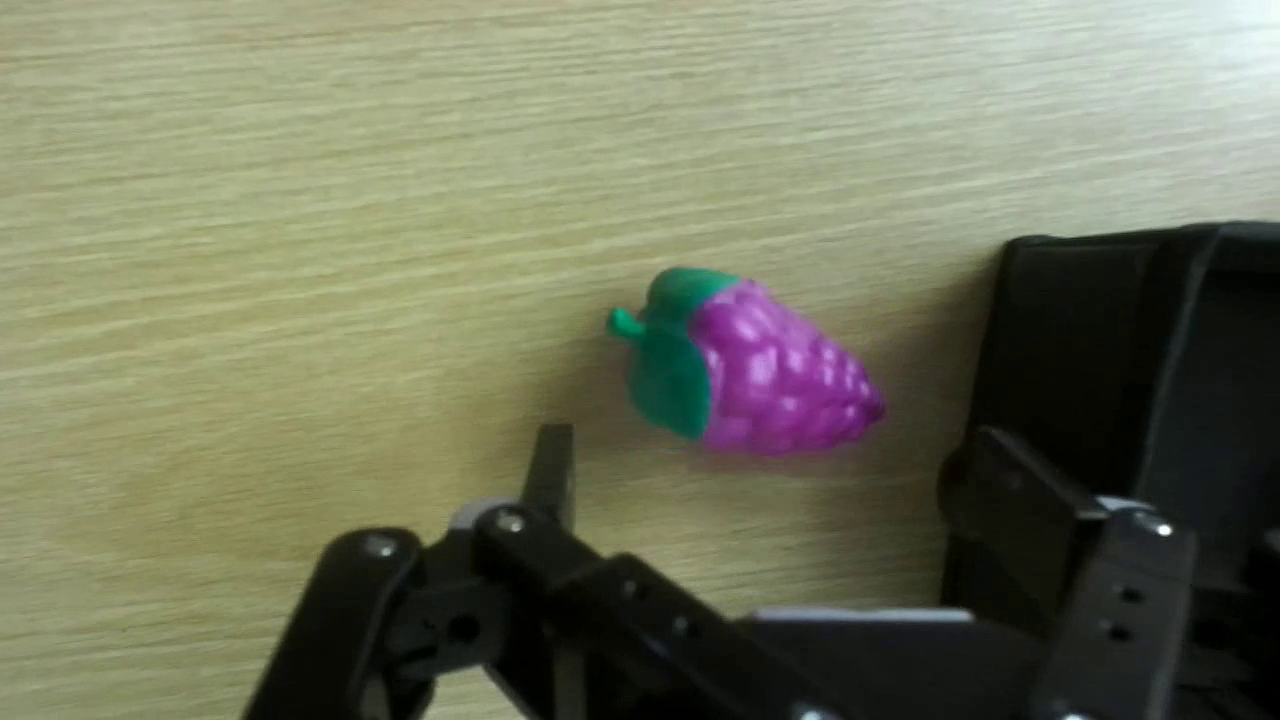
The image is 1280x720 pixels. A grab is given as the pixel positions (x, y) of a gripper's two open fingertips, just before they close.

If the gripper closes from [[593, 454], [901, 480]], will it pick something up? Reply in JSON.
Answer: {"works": false, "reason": "slips"}

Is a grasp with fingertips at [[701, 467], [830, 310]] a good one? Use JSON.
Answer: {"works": true}

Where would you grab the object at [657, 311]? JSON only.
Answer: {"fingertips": [[666, 466], [805, 277]]}

